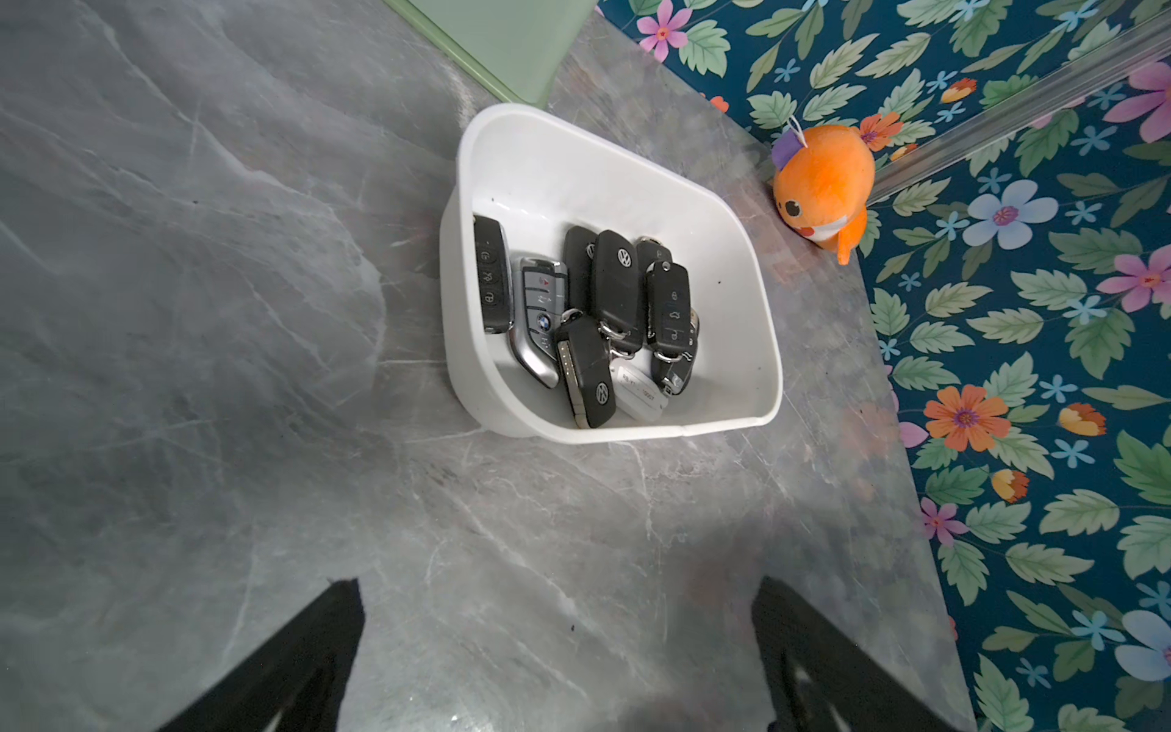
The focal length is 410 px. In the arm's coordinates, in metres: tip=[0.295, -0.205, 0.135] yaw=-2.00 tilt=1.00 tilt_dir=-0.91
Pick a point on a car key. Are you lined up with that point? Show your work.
Car key: pixel (538, 301)
Where the gripper would land if it went straight down: (413, 571)
Offset right in the picture ≈ 0.050 m
Offset up in the picture ≈ 0.137 m
Picture right, in the arm's axes = (cos(yaw), sin(yaw)) = (cos(-2.00), sin(-2.00)) = (-0.416, -0.909)
Picture up, in the arm's axes = (-sin(yaw), cos(yaw)) = (0.909, -0.416)
Move = offset right * picture right + offset up * picture up = 0.050 * (-0.416, -0.909) + 0.137 * (0.909, -0.416) = (0.104, -0.102) m
New position = tip + move = (0.295, -0.205) + (0.104, -0.102) = (0.399, -0.307) m
Distance to move = sqrt(0.104^2 + (-0.102)^2) = 0.146 m
Lined up (within 0.02 m)? 0.146 >= 0.02, so no
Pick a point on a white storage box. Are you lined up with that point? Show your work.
White storage box: pixel (543, 176)
Where the gripper would land if it went straight down: (413, 571)
Offset right in the picture ≈ 0.039 m
Offset up in the picture ≈ 0.206 m
Picture right, in the arm's axes = (cos(yaw), sin(yaw)) = (cos(-2.00), sin(-2.00)) = (-0.416, -0.909)
Picture up, in the arm's axes = (-sin(yaw), cos(yaw)) = (0.909, -0.416)
Move = offset right * picture right + offset up * picture up = 0.039 * (-0.416, -0.909) + 0.206 * (0.909, -0.416) = (0.171, -0.121) m
New position = tip + move = (0.295, -0.205) + (0.171, -0.121) = (0.466, -0.326) m
Distance to move = sqrt(0.171^2 + (-0.121)^2) = 0.209 m
Lined up (within 0.02 m)? 0.209 >= 0.02, so no
